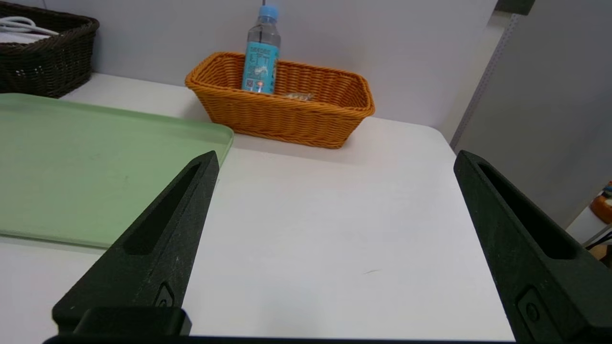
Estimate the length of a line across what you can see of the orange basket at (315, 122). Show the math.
Physical size ≈ 26.7 cm
Opposite edges: (186, 84), (370, 115)
Size in the image = √((370 - 186)² + (115 - 84)²) = 187 px
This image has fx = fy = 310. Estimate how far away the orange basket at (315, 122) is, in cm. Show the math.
Distance = focal length · physical size / size in the image = 310 · 26.7 / 187 = 44.3 cm
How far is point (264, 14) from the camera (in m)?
0.535
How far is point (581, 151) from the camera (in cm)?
81.8
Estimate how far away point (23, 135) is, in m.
0.411
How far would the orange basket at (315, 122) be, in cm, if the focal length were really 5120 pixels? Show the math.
Distance = focal length · physical size / size in the image = 5120 · 26.7 / 187 = 731.0 cm
